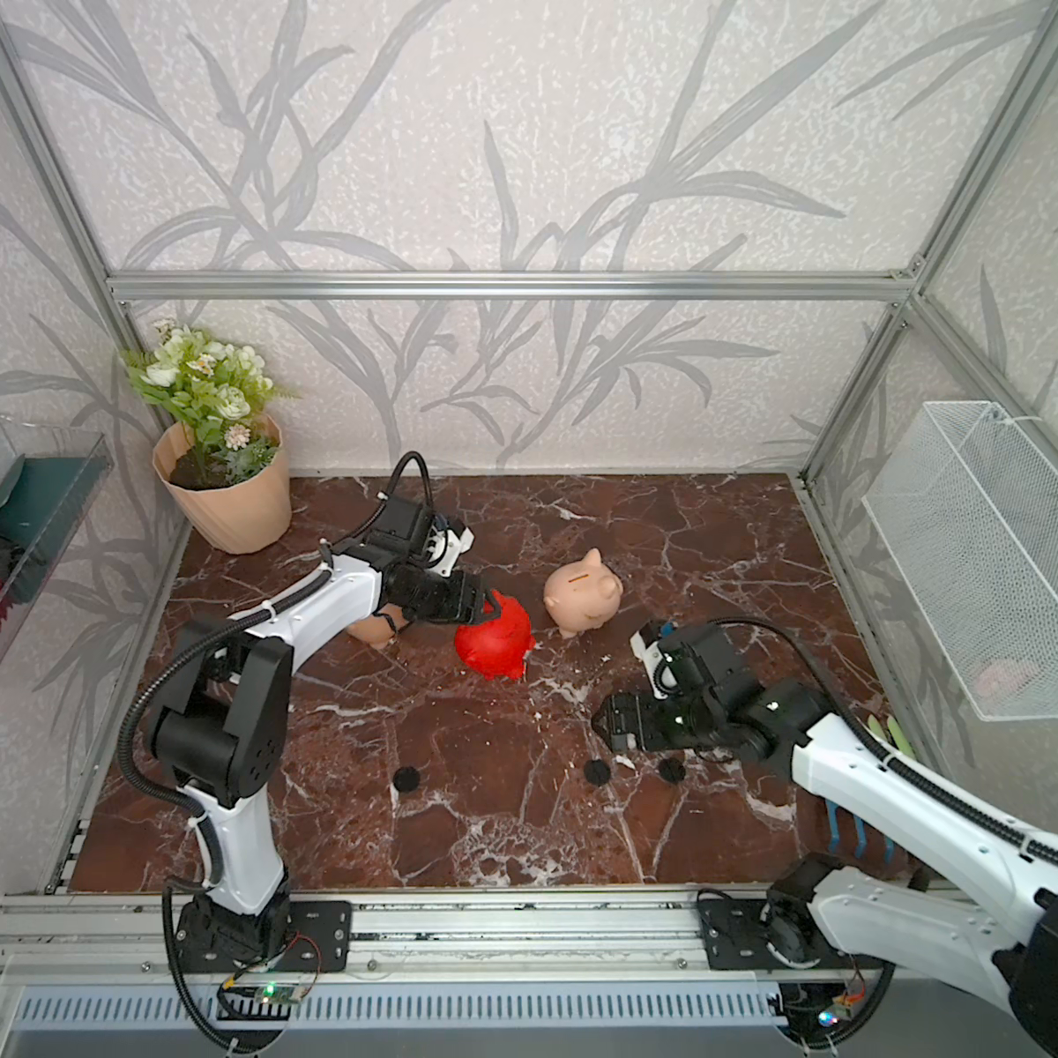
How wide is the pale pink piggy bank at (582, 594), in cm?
12.0
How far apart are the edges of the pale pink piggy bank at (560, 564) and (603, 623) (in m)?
0.107
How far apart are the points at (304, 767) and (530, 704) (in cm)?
32.5
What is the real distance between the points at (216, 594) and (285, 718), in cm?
59.4
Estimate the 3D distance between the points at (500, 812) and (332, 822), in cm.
21.7
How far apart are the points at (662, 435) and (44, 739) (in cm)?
109.0
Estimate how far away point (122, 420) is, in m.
1.044
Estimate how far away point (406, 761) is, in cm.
88.6
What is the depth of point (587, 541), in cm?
113.4
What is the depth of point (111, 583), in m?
1.016
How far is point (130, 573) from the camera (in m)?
1.074
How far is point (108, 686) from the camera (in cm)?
100.2
